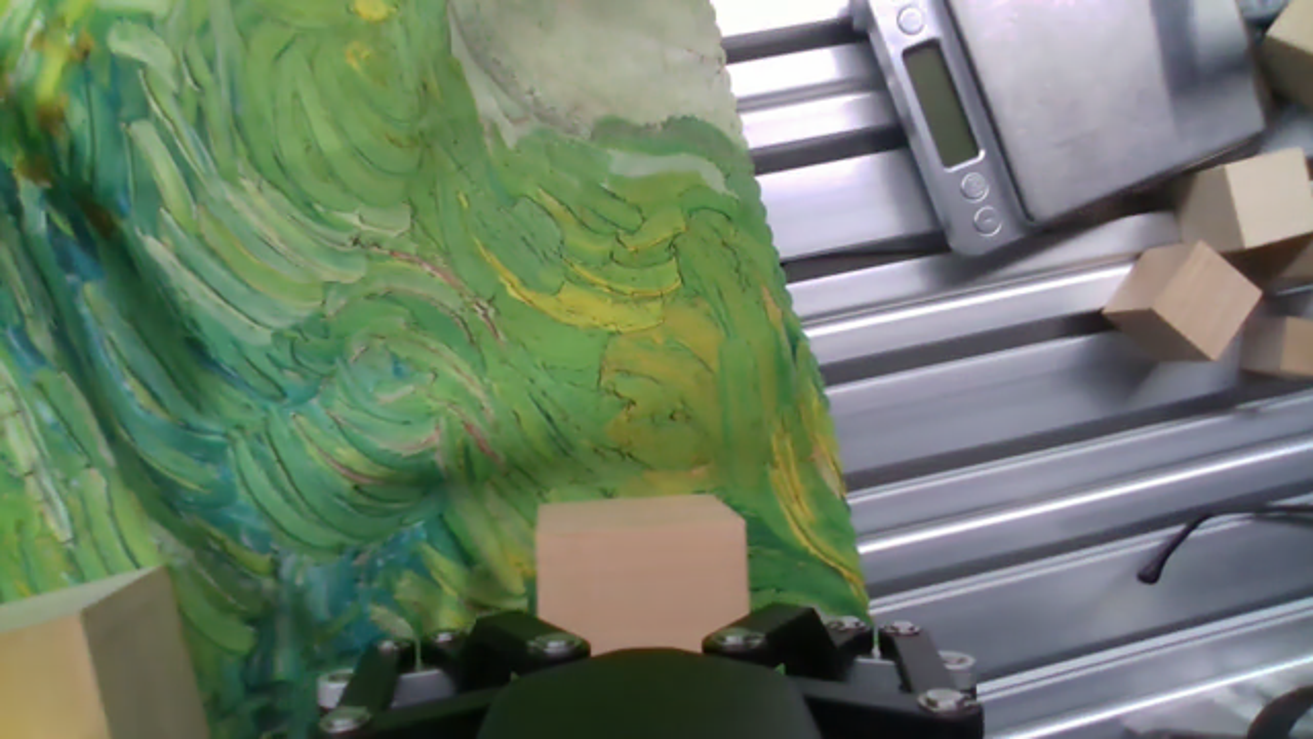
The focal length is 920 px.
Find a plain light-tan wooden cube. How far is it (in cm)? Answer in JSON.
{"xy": [641, 555], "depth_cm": 26.3}
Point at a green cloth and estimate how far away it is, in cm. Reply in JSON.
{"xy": [399, 315], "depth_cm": 30.7}
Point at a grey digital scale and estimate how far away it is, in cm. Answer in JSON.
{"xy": [1069, 99], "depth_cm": 31.4}
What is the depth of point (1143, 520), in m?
0.342
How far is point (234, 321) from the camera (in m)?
0.300
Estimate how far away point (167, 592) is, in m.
0.293
